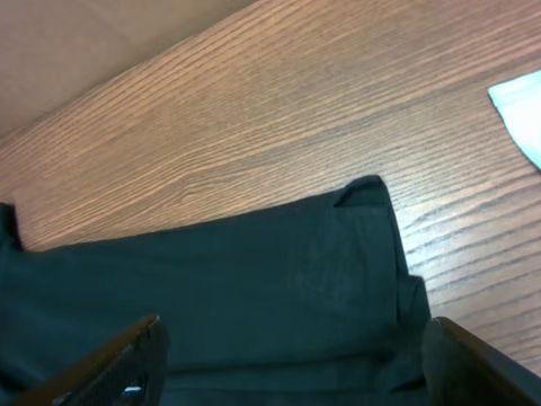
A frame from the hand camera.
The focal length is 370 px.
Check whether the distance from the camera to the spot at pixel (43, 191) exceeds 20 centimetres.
Yes
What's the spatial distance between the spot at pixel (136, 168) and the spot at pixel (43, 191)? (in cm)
About 13.0 centimetres apart.
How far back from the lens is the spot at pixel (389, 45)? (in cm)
I'd say 30.0 centimetres.
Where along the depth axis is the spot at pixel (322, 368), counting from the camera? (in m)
The depth is 0.265 metres.
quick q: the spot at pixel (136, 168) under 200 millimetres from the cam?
No
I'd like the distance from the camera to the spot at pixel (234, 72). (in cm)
The camera is 35.8 centimetres from the spot at pixel (234, 72).
